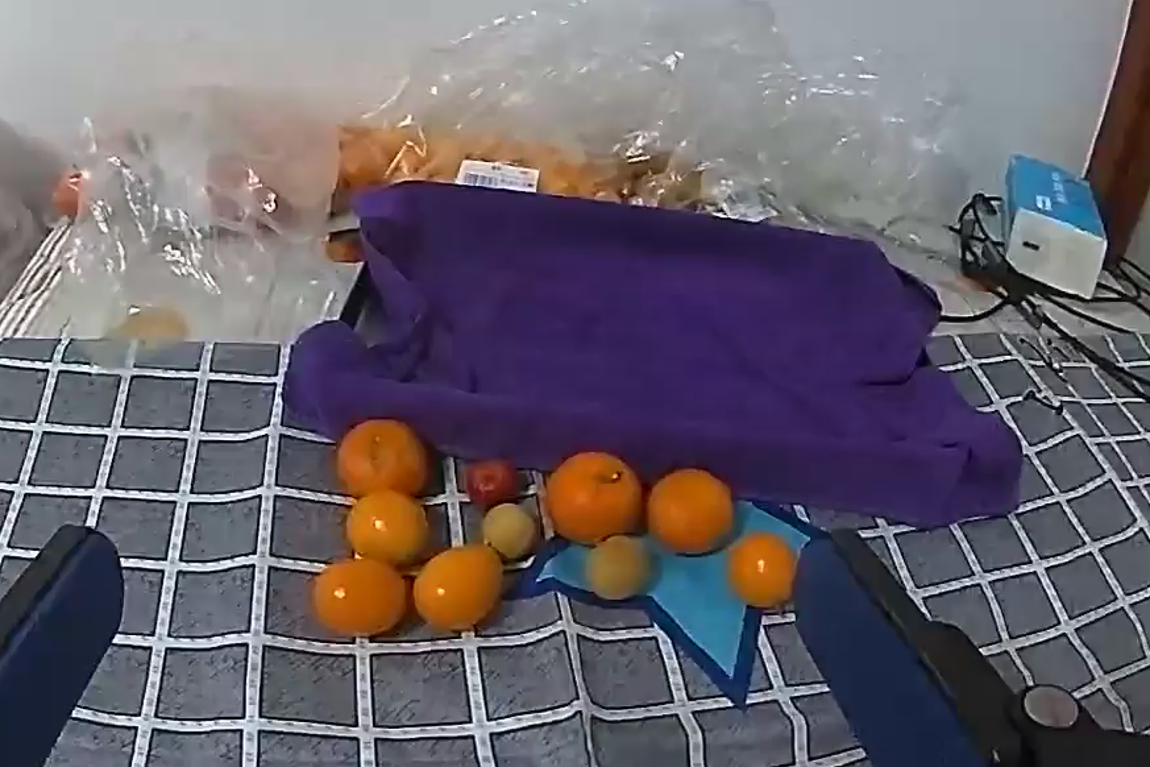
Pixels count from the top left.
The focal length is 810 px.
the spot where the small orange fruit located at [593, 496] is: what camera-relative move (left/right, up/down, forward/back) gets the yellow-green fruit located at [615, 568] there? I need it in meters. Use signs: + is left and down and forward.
0.007, -0.027, 0.018
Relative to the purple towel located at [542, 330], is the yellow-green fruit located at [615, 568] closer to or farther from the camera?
closer
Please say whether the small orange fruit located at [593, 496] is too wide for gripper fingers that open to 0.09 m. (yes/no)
No.
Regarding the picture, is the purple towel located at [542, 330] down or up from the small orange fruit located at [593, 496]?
up
